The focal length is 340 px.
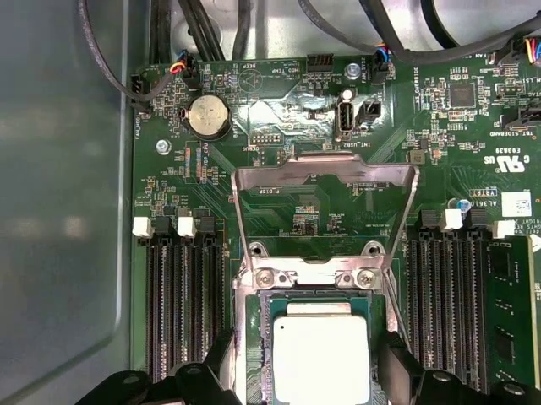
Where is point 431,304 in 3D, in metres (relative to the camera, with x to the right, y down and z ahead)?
(0.074, 0.044, 0.152)

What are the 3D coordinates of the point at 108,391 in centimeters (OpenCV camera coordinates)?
(-4.5, 5.2, 9.4)

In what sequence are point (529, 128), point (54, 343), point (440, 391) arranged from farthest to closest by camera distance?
point (529, 128) > point (54, 343) > point (440, 391)

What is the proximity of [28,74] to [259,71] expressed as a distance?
0.099 metres

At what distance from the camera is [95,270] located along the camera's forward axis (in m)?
0.141

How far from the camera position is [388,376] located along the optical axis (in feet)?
0.416

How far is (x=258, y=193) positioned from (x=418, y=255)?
0.263 ft

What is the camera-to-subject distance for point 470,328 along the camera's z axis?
149 millimetres

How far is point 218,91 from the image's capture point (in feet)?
0.552

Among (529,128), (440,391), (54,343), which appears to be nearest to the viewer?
(440,391)

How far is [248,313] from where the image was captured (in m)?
0.159

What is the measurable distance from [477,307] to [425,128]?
86 millimetres

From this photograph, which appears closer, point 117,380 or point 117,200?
point 117,380

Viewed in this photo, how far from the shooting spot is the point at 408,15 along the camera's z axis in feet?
0.579

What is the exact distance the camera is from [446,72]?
0.161 m

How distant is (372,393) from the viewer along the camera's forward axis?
14.9cm

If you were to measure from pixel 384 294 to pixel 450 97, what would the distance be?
0.100m

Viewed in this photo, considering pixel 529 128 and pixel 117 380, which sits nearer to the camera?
pixel 117 380

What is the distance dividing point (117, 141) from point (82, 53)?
40 millimetres

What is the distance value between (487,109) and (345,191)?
7.8 cm

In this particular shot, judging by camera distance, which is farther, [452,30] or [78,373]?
[452,30]

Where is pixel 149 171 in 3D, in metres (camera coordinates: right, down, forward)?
(-0.060, -0.019, 0.168)

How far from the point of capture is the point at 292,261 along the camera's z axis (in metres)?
0.151
